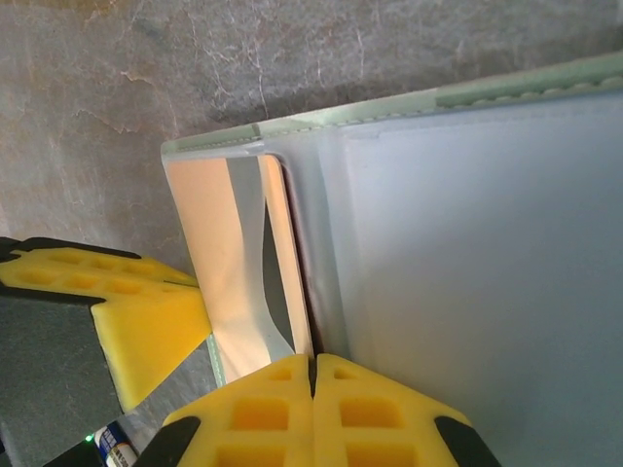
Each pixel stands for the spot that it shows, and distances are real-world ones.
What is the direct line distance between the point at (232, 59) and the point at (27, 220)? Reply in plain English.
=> Straight-line distance, the point at (232, 59) to the point at (27, 220): 14.0 in.
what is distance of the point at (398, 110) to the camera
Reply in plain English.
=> In this image, the depth of the point at (398, 110) is roughly 2.8 in.
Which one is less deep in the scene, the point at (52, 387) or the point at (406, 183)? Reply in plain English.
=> When the point at (52, 387) and the point at (406, 183) are compared by distance to the camera, the closer is the point at (406, 183).
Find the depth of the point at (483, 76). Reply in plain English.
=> The distance from the camera to the point at (483, 76) is 2.4 in.
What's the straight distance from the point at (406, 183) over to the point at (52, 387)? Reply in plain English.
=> The straight-line distance between the point at (406, 183) and the point at (52, 387) is 4.3 in.
